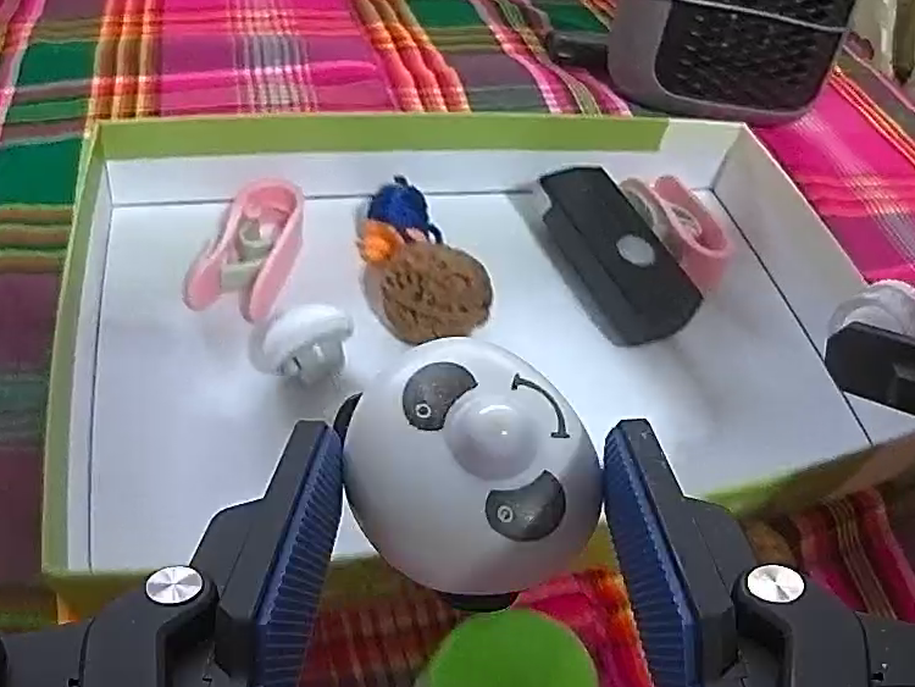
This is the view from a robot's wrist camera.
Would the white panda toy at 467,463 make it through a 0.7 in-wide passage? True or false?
False.
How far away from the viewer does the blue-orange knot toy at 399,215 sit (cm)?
About 23 cm.
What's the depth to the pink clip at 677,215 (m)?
About 0.27 m.
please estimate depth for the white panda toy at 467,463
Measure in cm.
About 11 cm.
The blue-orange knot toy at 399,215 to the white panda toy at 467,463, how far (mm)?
About 133 mm.
